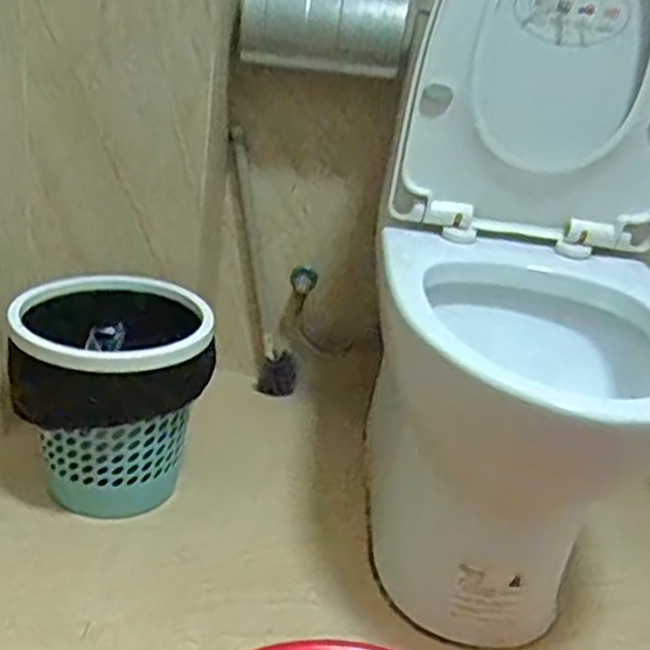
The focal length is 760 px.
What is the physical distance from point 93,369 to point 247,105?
549 millimetres

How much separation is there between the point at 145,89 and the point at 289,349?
0.52 meters

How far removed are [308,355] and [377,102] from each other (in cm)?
45.6

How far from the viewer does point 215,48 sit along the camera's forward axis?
3.644 feet

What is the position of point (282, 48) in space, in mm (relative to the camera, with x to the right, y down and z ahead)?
(-64, -395, 1142)

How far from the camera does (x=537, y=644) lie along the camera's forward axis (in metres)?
0.91

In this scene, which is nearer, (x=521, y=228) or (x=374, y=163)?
(x=521, y=228)

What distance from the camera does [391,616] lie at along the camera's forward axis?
3.066 ft

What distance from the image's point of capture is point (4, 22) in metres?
0.99

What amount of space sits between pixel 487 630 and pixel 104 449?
0.53 metres

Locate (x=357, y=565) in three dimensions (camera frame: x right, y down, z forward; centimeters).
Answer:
(4.4, 32.4, 101.3)

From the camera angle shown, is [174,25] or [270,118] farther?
[270,118]

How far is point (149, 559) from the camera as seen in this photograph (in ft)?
3.18

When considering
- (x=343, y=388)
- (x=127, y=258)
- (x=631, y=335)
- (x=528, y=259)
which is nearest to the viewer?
(x=631, y=335)

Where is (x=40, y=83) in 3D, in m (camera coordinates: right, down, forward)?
(-0.386, -0.326, 1.035)

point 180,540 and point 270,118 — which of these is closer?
point 180,540

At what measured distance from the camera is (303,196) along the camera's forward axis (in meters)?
1.30

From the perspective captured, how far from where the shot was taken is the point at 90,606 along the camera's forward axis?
0.88 m

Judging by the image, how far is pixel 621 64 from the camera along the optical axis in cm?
101.9

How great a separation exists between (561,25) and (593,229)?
0.25 metres

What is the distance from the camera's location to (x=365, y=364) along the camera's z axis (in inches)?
55.33

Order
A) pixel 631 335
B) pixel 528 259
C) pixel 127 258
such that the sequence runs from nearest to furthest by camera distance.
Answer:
pixel 631 335
pixel 528 259
pixel 127 258

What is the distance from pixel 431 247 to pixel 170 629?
59.8 cm
